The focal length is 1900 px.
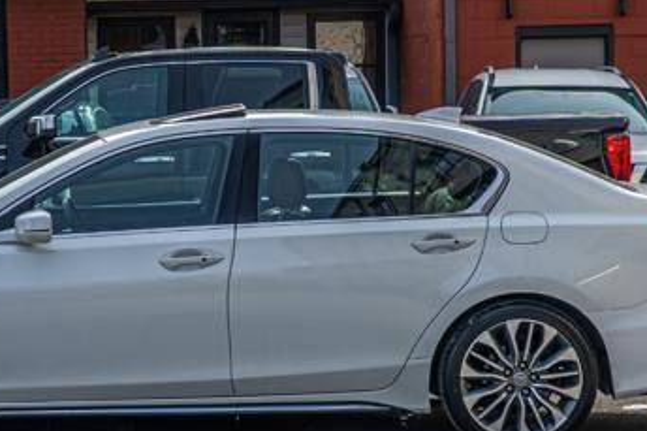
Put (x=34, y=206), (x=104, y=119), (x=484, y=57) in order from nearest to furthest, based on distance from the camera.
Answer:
(x=34, y=206) → (x=104, y=119) → (x=484, y=57)

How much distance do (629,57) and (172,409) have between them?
49.0 ft

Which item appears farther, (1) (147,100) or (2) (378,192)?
(1) (147,100)

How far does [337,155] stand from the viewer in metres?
8.85

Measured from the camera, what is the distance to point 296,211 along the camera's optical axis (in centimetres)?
878

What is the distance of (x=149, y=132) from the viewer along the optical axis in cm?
884

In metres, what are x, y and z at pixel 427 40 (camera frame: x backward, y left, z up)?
(-23.18, -1.26, 2.11)

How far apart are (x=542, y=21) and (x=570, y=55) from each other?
1.79ft

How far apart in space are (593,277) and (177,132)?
6.64ft

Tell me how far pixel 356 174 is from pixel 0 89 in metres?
13.9

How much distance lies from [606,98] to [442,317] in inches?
344

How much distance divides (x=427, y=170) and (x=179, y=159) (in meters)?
1.16

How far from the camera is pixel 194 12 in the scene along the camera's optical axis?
82.9 ft

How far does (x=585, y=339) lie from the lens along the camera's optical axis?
28.9 ft

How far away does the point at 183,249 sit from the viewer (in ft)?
28.2

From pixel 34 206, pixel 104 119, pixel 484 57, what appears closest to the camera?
pixel 34 206

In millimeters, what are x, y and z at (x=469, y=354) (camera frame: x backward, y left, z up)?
(-8701, -663, -634)

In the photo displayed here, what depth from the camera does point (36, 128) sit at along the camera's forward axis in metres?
11.8

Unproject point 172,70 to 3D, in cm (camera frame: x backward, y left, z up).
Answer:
(-1228, 98, 93)

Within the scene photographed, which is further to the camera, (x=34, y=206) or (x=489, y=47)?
(x=489, y=47)

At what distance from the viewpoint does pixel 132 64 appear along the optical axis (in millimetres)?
12168

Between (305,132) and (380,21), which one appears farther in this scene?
(380,21)

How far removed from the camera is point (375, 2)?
2544cm
